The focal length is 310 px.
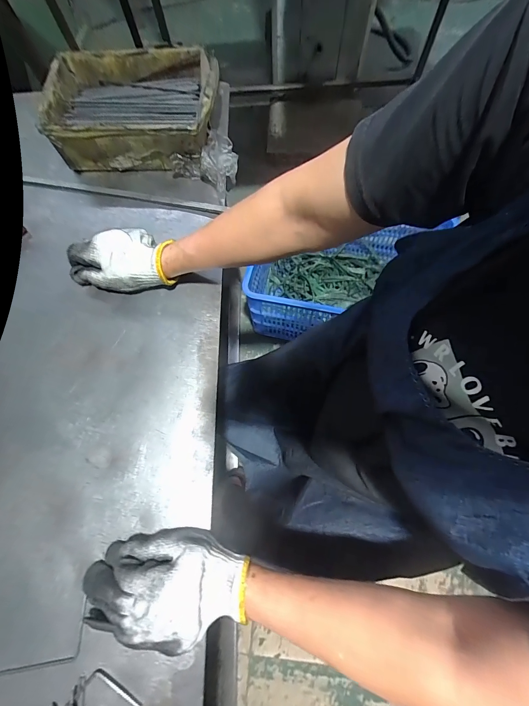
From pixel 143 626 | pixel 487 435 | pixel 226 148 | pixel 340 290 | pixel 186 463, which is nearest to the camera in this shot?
pixel 487 435

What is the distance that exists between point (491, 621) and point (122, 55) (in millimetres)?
825

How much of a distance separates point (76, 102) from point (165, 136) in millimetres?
178

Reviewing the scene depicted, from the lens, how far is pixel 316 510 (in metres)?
0.443

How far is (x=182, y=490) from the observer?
1.220 feet

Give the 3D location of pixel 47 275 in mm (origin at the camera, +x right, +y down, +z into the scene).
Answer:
(-323, -115, 464)

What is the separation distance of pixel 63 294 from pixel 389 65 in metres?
2.077

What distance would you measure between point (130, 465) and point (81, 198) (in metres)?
0.425

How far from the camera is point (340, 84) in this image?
137.2 cm

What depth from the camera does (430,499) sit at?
0.226 metres

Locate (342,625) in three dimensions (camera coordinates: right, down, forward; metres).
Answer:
(0.062, 0.219, 0.250)

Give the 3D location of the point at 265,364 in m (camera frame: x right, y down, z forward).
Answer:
(0.002, 0.021, 0.559)

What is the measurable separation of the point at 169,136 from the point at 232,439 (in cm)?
54.6

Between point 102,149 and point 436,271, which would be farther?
point 102,149

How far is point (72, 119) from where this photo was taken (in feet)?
1.572

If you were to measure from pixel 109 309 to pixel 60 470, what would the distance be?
0.214 m

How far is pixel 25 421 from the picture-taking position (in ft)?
1.285

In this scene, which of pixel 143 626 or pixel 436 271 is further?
pixel 143 626

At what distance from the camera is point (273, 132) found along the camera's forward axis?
1.407m

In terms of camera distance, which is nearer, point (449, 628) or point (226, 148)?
point (449, 628)

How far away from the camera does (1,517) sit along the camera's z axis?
0.357 m

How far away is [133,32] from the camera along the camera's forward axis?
1.215m

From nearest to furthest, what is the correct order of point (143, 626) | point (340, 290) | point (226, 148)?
point (143, 626) → point (226, 148) → point (340, 290)
